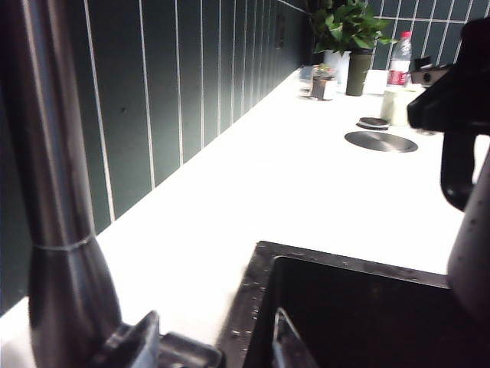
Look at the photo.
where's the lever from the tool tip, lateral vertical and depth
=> 1.9 centimeters to the left, then 7.1 centimeters down, then 4.1 centimeters forward
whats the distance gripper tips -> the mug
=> 9.2 centimeters
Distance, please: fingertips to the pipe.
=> 8.5 centimeters
